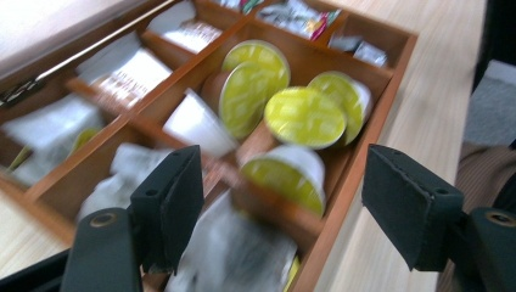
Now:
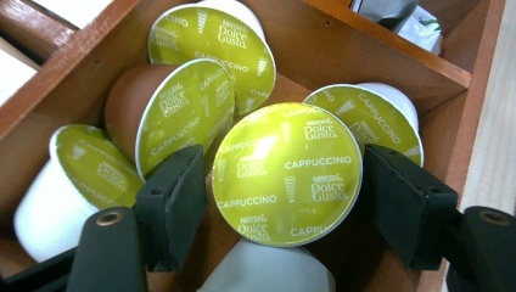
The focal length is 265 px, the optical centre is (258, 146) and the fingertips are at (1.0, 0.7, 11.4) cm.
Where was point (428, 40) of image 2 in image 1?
[371, 59]
